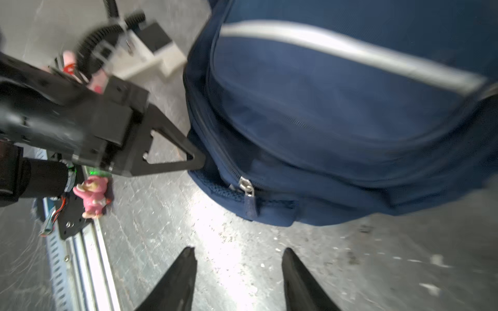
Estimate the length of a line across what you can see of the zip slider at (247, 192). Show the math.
True size ≈ 4.1 cm
Opposite edges: (244, 177), (253, 219)
Size in the image = √((253 - 244)² + (219 - 177)²) = 43 px
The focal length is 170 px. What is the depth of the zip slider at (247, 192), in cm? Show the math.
Depth = focal length × true size / size in the image = 170 × 4.1 / 43 = 16.2 cm
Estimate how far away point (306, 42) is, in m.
0.147
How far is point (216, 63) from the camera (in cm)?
19.7
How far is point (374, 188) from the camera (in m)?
0.149
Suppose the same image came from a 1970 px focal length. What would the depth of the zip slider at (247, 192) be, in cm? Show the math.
Depth = focal length × true size / size in the image = 1970 × 4.1 / 43 = 187.8 cm
